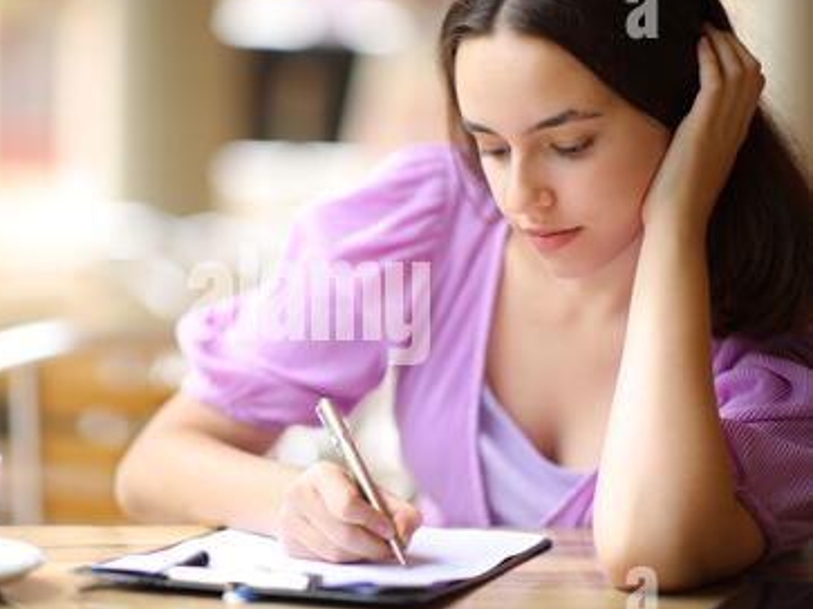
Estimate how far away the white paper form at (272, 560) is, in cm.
234.9
